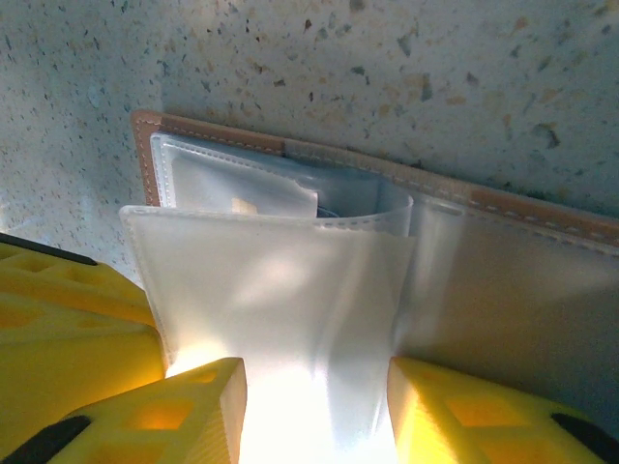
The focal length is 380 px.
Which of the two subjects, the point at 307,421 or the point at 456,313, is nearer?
the point at 456,313

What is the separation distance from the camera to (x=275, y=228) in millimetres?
82

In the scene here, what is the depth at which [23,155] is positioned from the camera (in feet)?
0.647

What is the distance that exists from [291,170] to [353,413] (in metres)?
0.066

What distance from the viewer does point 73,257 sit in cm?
11.0

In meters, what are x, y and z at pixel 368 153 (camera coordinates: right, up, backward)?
(0.012, 0.018, -0.081)

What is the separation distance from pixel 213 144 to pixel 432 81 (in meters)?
0.056

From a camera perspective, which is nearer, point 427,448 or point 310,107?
point 427,448

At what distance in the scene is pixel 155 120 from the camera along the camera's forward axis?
12.0cm

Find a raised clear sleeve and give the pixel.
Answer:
[281, 291]

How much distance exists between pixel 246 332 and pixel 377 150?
0.185ft

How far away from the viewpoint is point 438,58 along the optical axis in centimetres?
6.6

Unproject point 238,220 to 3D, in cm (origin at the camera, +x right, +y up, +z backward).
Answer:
(-1.6, 0.3, -8.4)

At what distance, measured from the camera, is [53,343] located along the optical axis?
67mm

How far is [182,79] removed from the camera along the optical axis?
0.106 m

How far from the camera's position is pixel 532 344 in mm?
72

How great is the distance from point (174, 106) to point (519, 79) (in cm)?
9.2

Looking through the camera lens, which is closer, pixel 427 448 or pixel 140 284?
pixel 427 448
